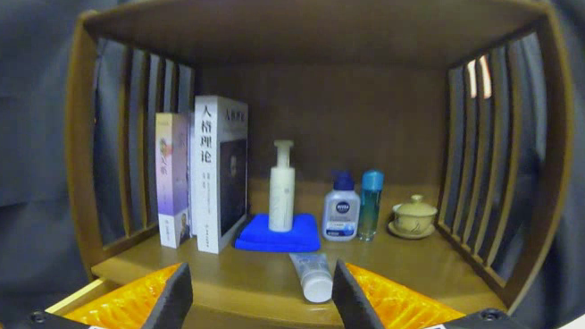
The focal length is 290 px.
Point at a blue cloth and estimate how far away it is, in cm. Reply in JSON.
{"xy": [257, 238], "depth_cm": 45.6}
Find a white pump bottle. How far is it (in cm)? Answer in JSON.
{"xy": [281, 184], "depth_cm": 49.8}
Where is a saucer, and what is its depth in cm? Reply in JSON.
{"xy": [392, 229], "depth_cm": 49.3}
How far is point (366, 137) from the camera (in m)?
0.545
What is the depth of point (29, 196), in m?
0.633
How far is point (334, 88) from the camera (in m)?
0.546
